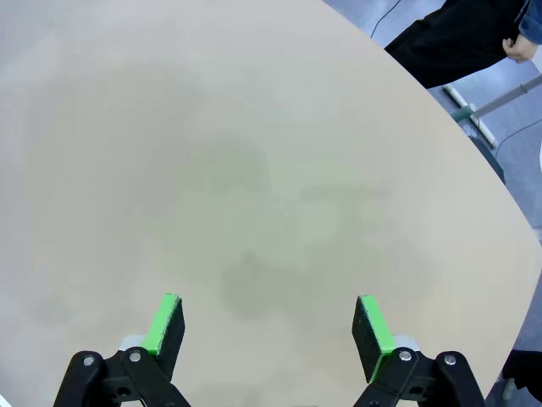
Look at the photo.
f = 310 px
Which of these is closer to the viewer: pixel (428, 223) or pixel (168, 174)?
pixel (168, 174)
Give the depth of pixel (417, 218) relative to the camera.
12 inches
Distance of pixel (335, 337) from the lens?
10 inches
